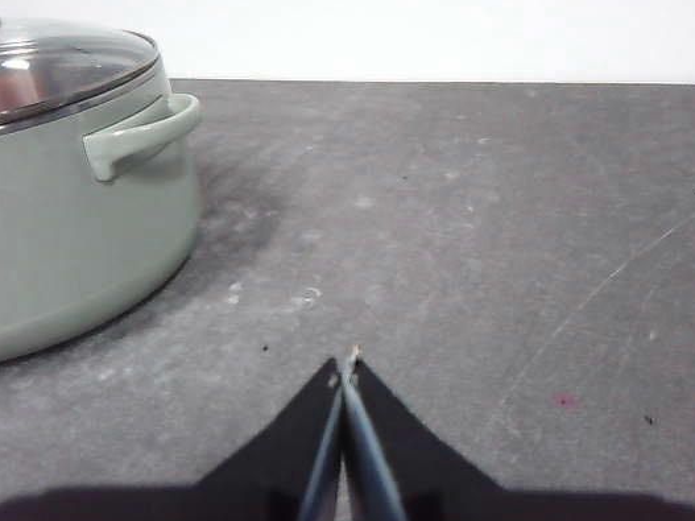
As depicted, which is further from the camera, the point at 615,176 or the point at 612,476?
the point at 615,176

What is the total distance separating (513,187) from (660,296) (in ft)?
0.536

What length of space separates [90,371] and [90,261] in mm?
62

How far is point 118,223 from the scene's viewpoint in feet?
1.061

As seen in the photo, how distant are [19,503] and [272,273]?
348 mm

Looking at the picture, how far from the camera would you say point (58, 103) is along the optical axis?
28.7cm

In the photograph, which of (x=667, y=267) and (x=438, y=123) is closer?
(x=667, y=267)

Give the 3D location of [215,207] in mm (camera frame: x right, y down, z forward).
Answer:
(-110, -44, 494)

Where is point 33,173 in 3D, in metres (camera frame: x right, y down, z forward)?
(-0.150, -0.042, 0.285)

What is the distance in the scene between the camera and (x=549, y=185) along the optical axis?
1.590 ft

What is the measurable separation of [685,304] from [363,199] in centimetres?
24.2

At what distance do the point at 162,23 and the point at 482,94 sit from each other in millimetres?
453

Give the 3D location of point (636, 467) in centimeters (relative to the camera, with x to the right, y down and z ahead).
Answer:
(12.2, 8.8, 25.4)

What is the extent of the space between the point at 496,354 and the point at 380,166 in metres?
0.267

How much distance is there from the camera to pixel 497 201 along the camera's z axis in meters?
0.467

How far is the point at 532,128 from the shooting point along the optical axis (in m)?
0.591

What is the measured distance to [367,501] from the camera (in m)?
0.099

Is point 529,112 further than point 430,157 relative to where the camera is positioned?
Yes

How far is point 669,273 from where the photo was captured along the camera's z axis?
0.368 metres

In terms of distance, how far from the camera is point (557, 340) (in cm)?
32.5

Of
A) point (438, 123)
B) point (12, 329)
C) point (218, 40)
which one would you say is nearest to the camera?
point (12, 329)

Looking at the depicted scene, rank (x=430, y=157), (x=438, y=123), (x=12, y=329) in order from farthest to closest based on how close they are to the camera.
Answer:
(x=438, y=123) > (x=430, y=157) > (x=12, y=329)

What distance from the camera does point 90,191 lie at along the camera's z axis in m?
0.306
